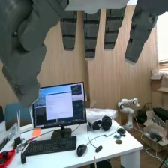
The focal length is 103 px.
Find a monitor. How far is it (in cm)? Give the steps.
Pixel: (60, 106)
Edge pixels: (32, 111), (84, 107)
Apparent size = sqrt((84 - 32)^2 + (111 - 107)^2) = 52 px
Real size ≈ 54.2 cm
Distance from the camera = focal length * real size / apparent size = 103 * 54.2 / 52 = 107.4 cm
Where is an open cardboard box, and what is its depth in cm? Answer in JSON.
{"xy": [151, 115], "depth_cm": 242.0}
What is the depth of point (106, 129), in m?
1.049
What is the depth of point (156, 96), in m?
2.961
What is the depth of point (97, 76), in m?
2.662
